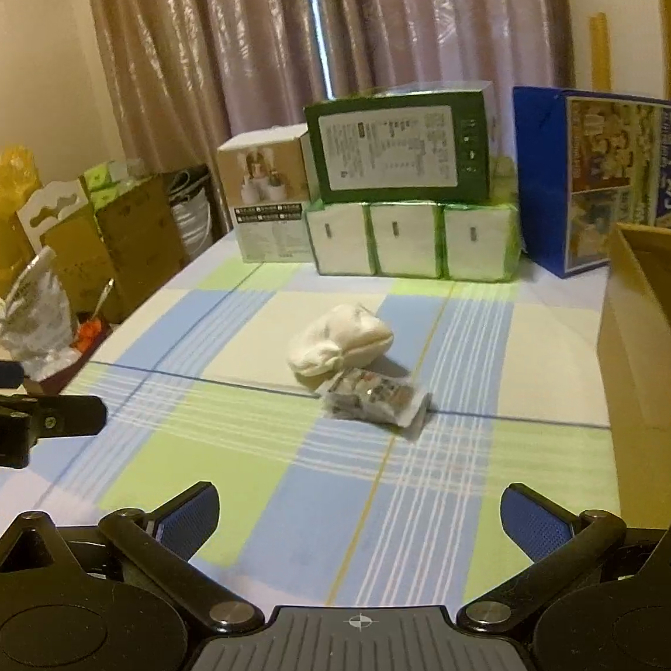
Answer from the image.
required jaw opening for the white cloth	2.0 inches
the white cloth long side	3.3 inches
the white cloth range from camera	14.2 inches
